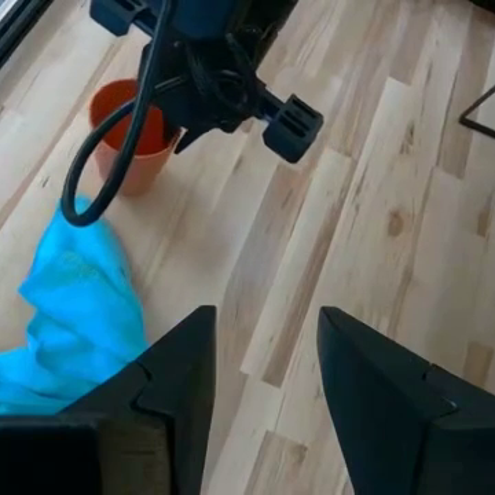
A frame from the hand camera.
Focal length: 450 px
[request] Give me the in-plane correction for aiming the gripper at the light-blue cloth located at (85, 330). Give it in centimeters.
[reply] left: 13.5 cm / down: 13.4 cm
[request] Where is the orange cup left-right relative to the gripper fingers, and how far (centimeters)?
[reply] left: 9.9 cm
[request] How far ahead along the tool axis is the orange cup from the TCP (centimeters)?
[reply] 32.3 cm
